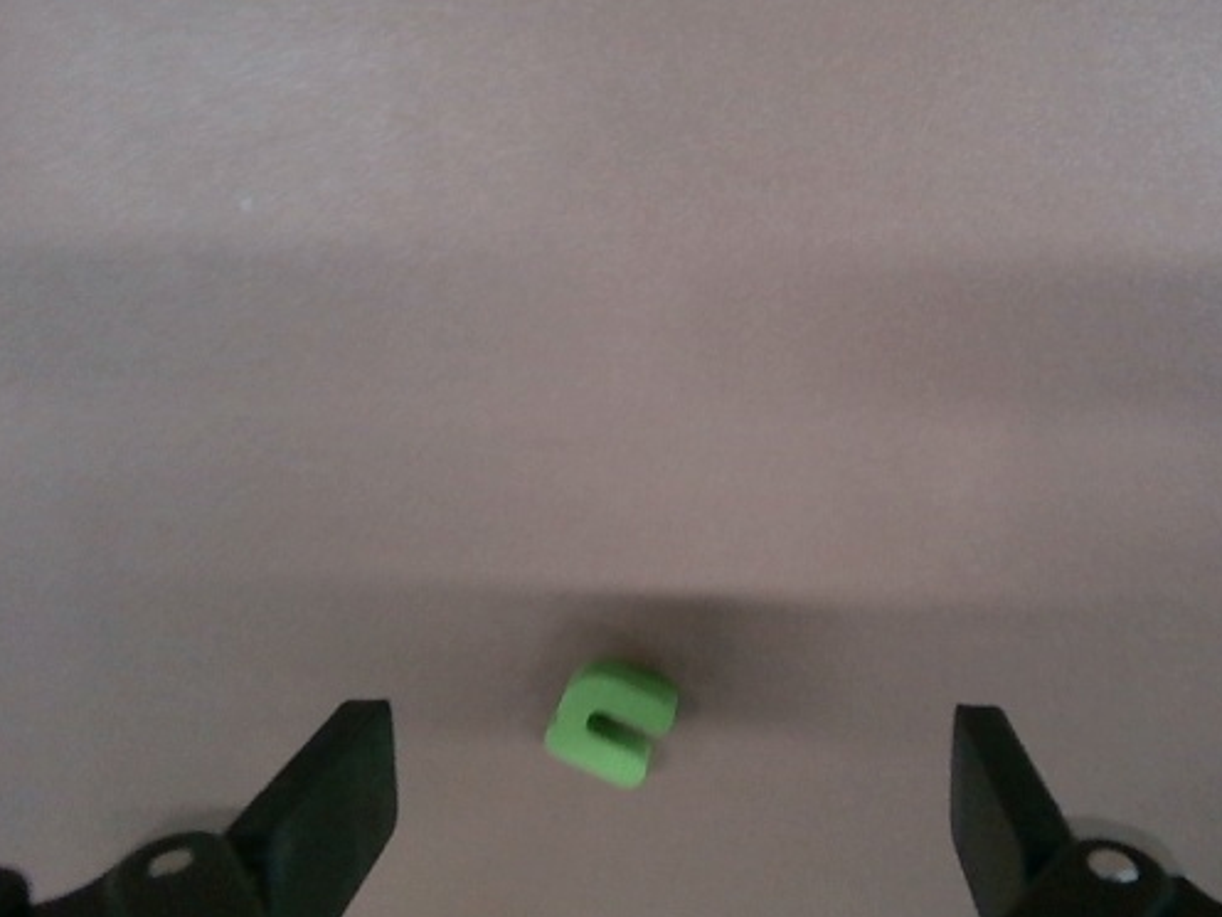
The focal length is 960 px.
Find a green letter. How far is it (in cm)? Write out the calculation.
Location: (609, 721)
Endpoints: (586, 770), (639, 665)
Size in pixels = sqrt((639 - 586)^2 + (770 - 665)^2) = 118 px
Real size: about 2.6 cm
Distance from the camera = focal length * real size / size in pixels = 960 * 2.6 / 118 = 21.2 cm
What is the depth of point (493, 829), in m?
0.225
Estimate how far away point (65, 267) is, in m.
0.202
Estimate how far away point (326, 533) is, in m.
0.212
